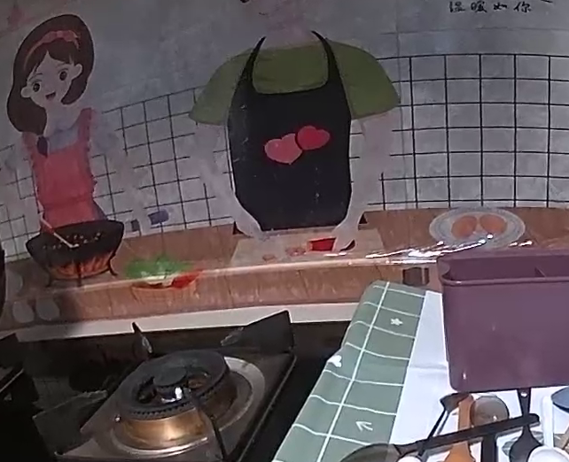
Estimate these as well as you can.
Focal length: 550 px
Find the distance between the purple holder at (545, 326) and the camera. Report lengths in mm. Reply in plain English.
421 mm, roughly.
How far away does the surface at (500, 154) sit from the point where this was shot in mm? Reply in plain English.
Estimated at 621 mm.
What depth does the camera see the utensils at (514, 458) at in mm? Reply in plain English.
I'd say 348 mm.
